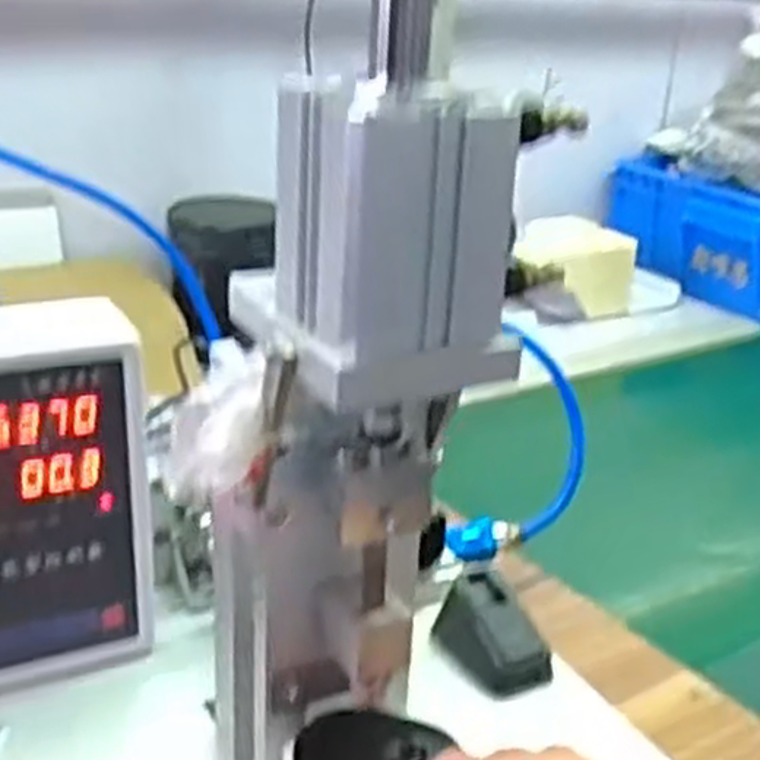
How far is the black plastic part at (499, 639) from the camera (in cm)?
59.1
